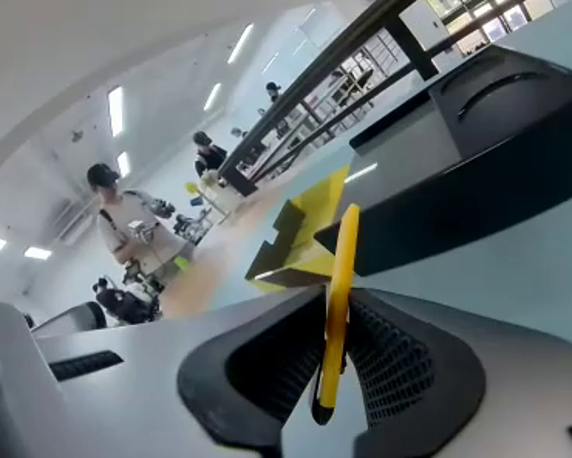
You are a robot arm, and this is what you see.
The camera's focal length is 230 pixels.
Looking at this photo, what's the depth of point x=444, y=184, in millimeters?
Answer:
Roughly 138 mm from the viewpoint.
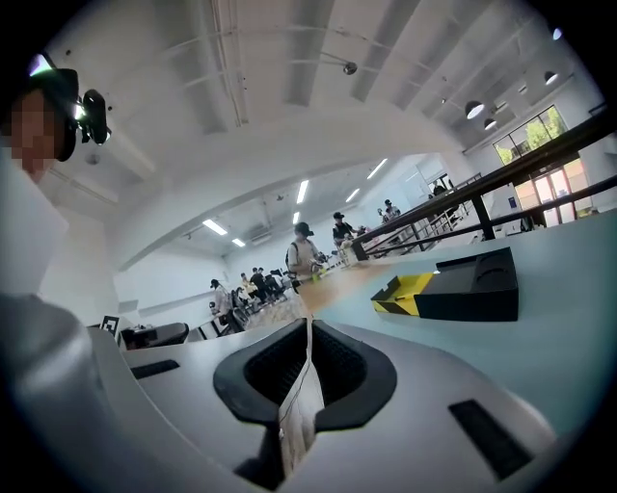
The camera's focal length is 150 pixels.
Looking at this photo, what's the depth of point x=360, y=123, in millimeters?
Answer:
Roughly 2266 mm from the viewpoint.
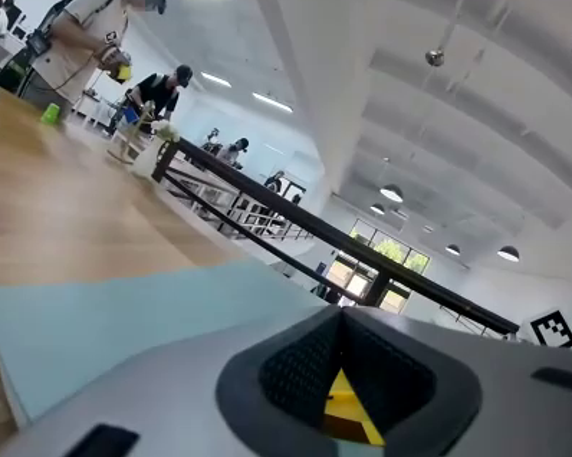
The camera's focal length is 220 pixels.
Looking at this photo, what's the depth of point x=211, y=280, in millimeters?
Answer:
Roughly 566 mm from the viewpoint.
